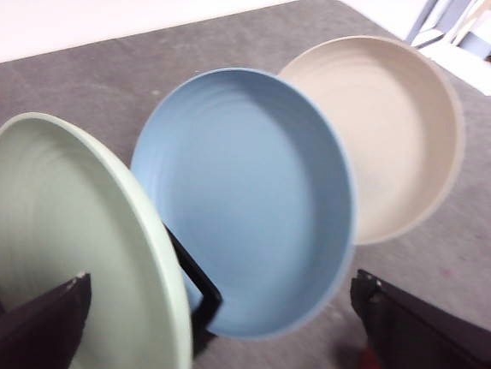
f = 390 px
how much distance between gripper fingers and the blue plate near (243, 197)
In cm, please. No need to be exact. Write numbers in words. Nineteen centimetres
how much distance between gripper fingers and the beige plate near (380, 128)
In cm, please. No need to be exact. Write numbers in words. Thirty-two centimetres
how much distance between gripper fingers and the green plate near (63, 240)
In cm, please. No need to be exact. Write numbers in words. Sixteen centimetres
